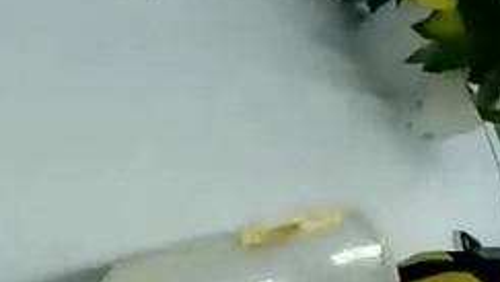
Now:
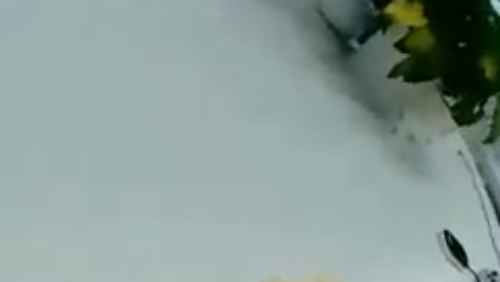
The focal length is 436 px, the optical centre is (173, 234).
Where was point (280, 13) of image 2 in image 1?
out of view
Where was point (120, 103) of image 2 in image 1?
[12, 254]
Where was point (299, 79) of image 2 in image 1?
[292, 91]
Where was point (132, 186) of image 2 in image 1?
out of view
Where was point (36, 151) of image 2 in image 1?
out of view
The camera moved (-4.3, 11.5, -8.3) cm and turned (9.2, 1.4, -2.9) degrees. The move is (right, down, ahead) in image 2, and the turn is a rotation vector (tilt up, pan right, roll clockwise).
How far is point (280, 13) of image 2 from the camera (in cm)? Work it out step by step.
Match in image 1: out of view, so can't triangulate
Estimated depth ≈ 52.4 cm
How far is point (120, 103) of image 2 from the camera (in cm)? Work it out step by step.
Match in image 1: (12, 254)
Lens distortion: too large to triangulate
Estimated depth ≈ 25.9 cm
